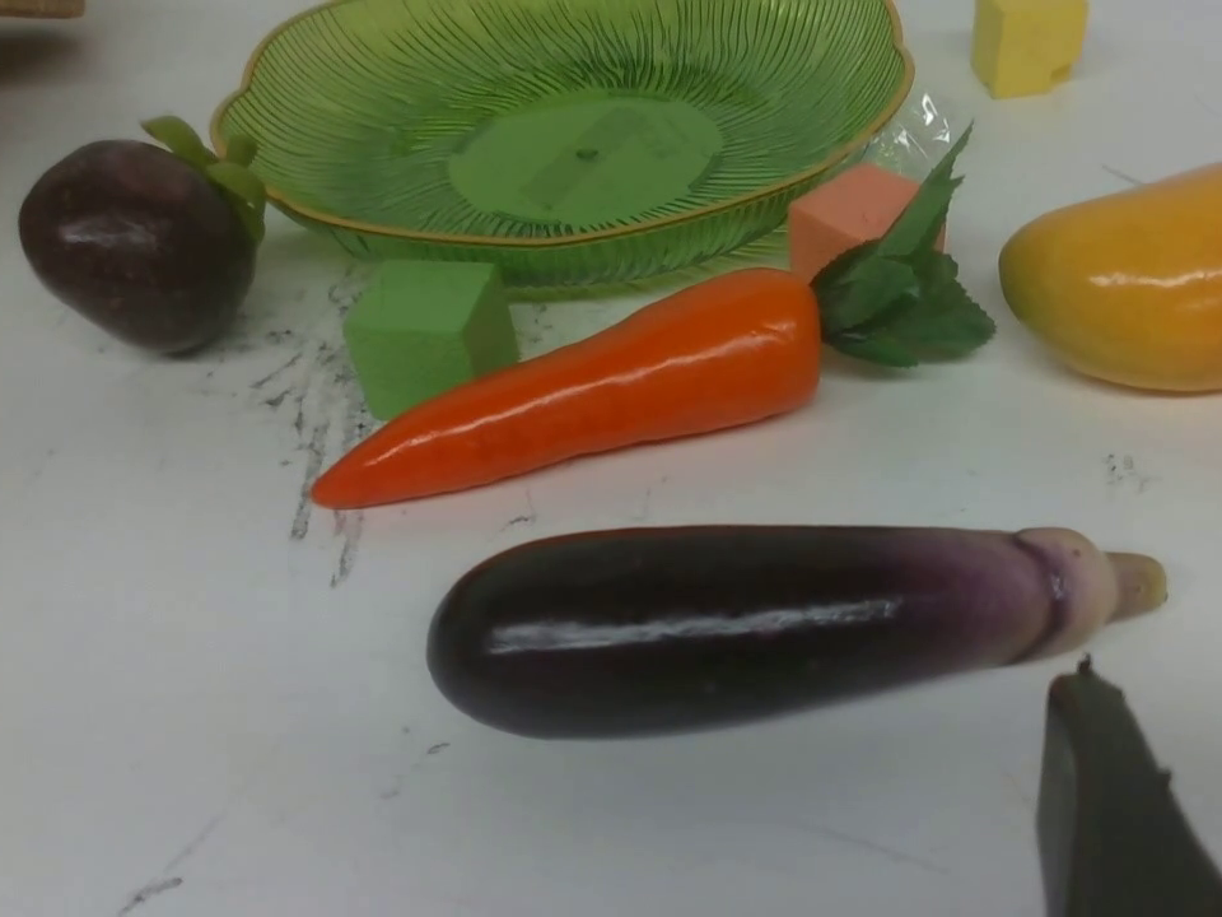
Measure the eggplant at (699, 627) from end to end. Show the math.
Real size ≈ 16.8 cm
Edges: (428, 644), (1164, 600)
Size in pixels = √((1164 − 428)² + (644 − 600)²) = 737 px
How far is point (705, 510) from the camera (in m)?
0.309
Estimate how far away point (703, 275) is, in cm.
38.4
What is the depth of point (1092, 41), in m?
0.503
